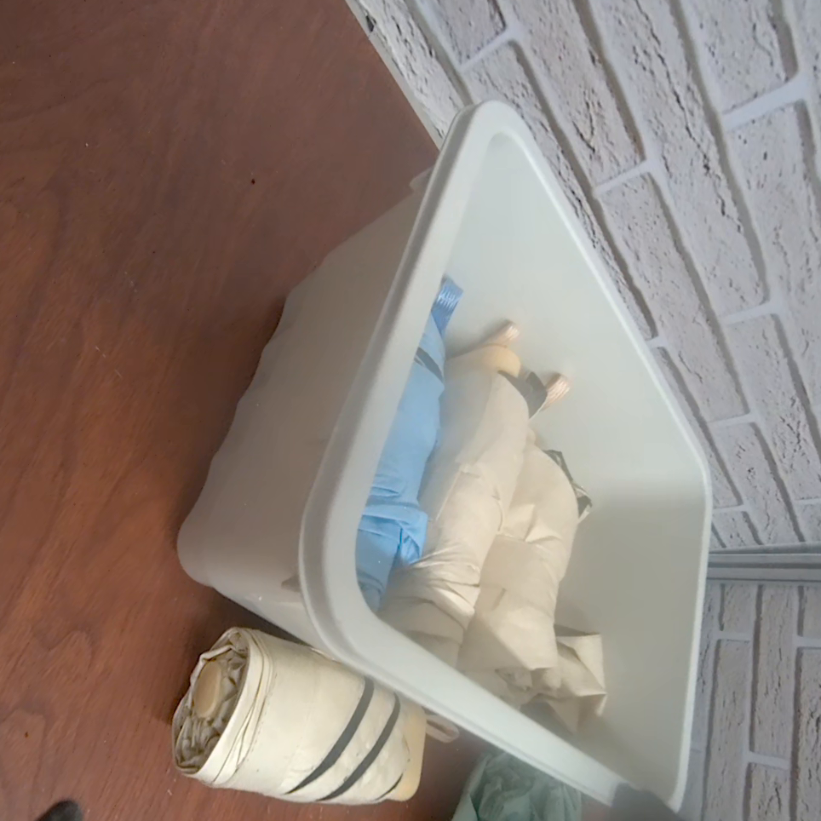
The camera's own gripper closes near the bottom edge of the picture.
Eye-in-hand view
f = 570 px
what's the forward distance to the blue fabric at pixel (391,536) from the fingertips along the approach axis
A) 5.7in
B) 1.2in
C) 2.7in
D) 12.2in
A)
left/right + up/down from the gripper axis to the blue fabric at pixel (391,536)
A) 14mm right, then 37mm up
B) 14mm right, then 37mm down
B)
